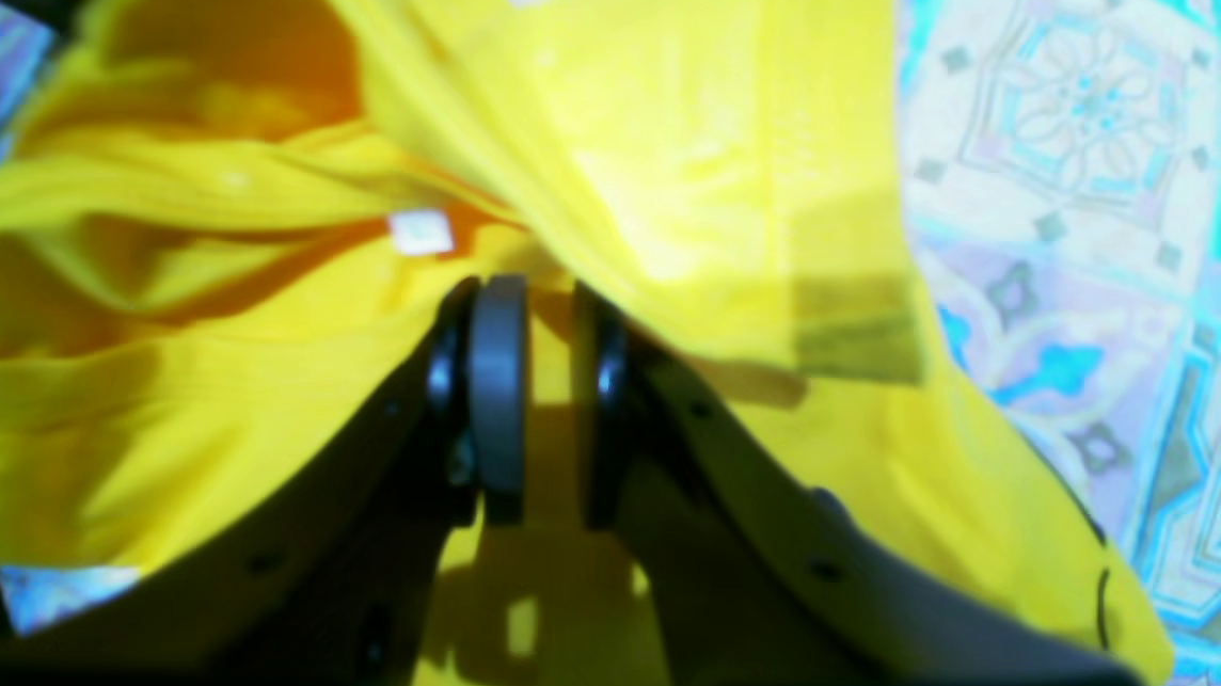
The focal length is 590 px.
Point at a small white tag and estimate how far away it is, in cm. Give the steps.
Pixel: (419, 234)
Opposite edges: (392, 234), (450, 229)
Size in the image = sqrt((450 - 392)**2 + (234 - 229)**2) = 58 px
True size ~ 1.5 cm
Distance = focal length * true size / size in the image = 590 * 1.5 / 58 = 15.3 cm
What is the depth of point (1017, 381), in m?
0.147
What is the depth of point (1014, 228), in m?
0.149
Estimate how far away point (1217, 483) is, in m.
0.140
